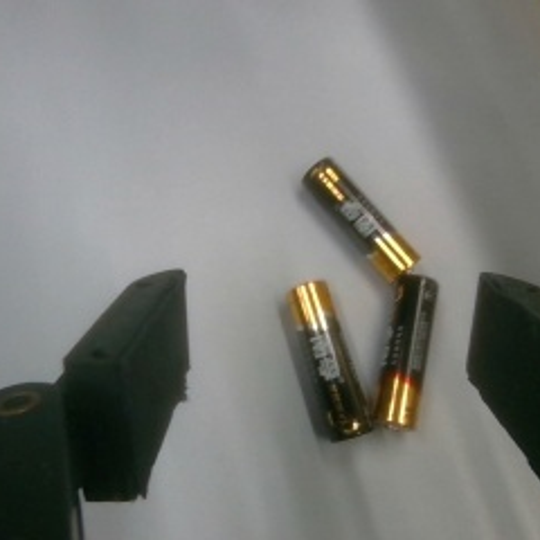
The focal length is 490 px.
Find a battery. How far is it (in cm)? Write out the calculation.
Pixel: (343, 403)
Edges: (303, 283), (353, 435)
Size in the image = √((353 - 303)² + (435 - 283)²) = 160 px
Real size ≈ 4.7 cm
Distance = focal length · real size / size in the image = 490 · 4.7 / 160 = 14.4 cm
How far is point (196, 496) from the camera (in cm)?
14.1
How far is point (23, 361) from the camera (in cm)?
14.7
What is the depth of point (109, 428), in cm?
6.8
